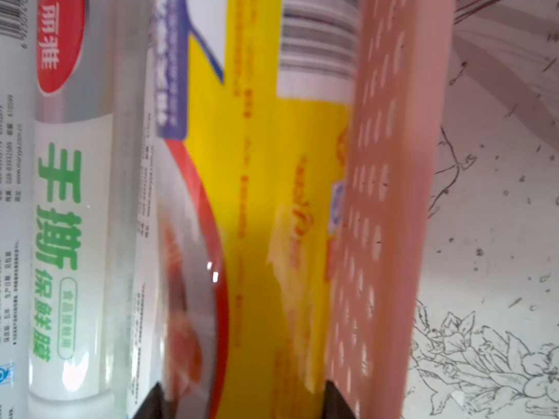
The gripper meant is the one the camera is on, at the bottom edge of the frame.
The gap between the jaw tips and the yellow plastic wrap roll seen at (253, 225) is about 0.06 m.
